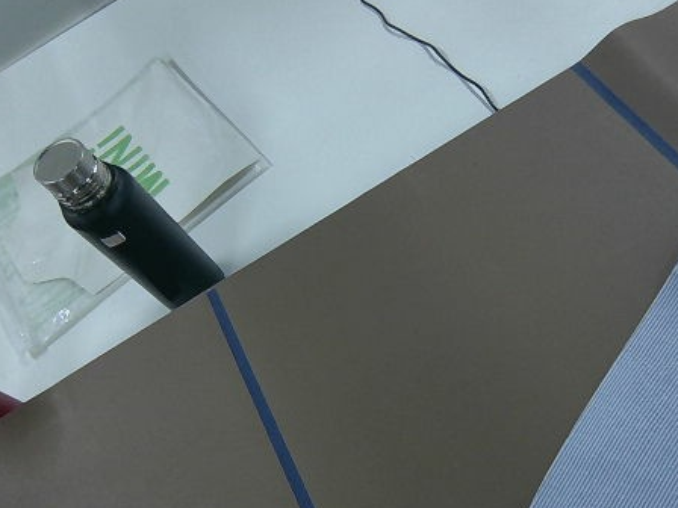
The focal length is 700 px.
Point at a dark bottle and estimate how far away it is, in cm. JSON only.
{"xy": [106, 206], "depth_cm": 63.5}
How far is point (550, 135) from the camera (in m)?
0.630
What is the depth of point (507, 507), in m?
0.498
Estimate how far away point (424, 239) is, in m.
0.615
